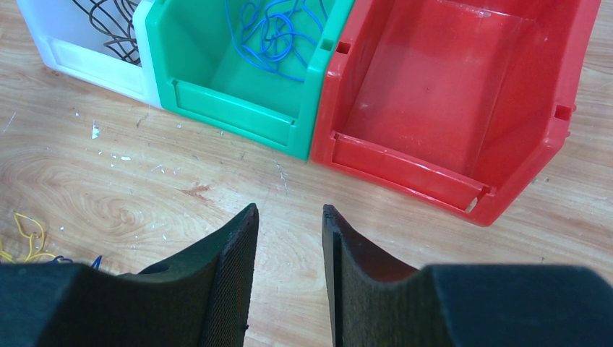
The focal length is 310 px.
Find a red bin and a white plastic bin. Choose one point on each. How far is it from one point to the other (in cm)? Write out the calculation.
Red bin: at (452, 79), depth ≈ 23.7 cm
White plastic bin: at (69, 41), depth ≈ 25.2 cm
Difference across the image ≈ 30.8 cm
Depth difference = 25.2 - 23.7 = 1.5 cm
Straight-line distance = √(difference across the image² + depth difference²) = √(30.8² + 1.5²) = 30.8 cm
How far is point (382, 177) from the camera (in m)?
0.196
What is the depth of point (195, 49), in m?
0.230
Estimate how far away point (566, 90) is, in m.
0.150
